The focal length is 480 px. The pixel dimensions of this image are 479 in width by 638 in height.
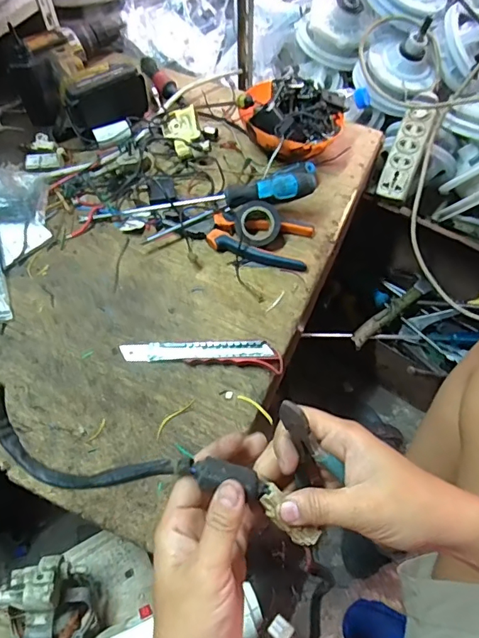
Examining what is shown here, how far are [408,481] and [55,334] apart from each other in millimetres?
420

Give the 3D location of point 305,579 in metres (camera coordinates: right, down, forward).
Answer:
(0.097, 0.387, 0.709)

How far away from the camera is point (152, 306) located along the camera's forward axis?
0.575m

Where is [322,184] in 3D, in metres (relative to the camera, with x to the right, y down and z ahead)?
(0.116, -0.188, 0.671)

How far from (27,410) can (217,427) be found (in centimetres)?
20.4

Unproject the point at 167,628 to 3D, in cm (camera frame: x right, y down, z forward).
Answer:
(-4.1, 17.5, 27.0)

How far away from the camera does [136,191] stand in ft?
2.151

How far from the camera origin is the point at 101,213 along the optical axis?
640 mm

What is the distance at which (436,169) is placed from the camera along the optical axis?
78.8 centimetres

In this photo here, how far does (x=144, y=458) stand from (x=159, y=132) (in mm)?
459

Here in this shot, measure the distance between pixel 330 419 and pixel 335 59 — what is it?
759 millimetres

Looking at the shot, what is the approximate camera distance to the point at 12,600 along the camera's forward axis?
484mm

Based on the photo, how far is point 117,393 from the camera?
0.521 m

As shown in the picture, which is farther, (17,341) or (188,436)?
(17,341)

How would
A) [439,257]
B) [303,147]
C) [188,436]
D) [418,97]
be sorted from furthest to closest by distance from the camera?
[439,257]
[418,97]
[303,147]
[188,436]

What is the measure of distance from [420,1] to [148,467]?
2.724 ft

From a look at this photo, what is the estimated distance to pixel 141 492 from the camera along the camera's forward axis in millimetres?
470

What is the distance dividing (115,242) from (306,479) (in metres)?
0.409

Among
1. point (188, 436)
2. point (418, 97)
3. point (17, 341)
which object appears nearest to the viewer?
point (188, 436)

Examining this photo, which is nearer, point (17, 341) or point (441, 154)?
point (17, 341)

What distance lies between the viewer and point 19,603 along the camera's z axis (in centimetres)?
48.1

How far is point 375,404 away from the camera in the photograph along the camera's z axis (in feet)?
2.808

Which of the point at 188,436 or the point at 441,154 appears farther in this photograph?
the point at 441,154
